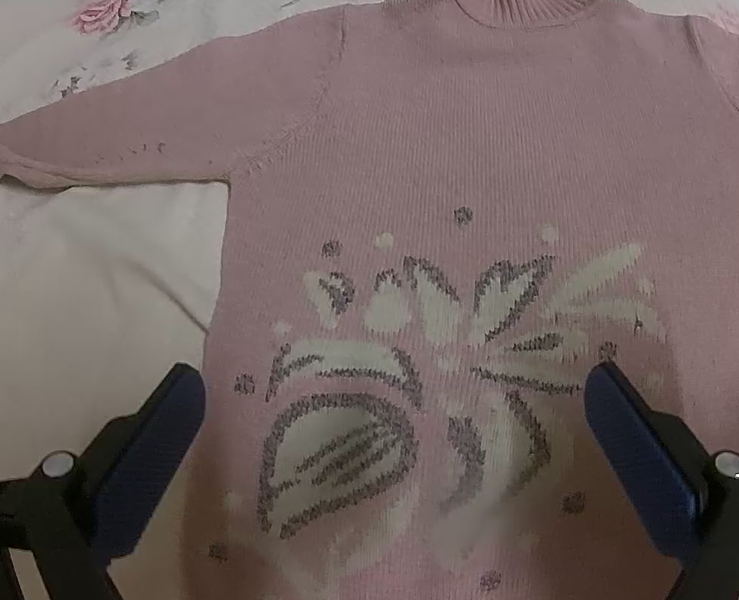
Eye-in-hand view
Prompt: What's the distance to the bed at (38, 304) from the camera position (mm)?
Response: 281 mm

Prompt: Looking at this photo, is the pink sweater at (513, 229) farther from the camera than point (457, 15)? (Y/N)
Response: N

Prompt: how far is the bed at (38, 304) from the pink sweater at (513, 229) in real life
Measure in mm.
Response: 338 mm

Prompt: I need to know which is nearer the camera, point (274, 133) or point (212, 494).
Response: Point (212, 494)

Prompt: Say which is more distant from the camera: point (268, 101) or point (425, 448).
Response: Point (268, 101)

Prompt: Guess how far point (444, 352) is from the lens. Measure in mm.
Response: 247 mm

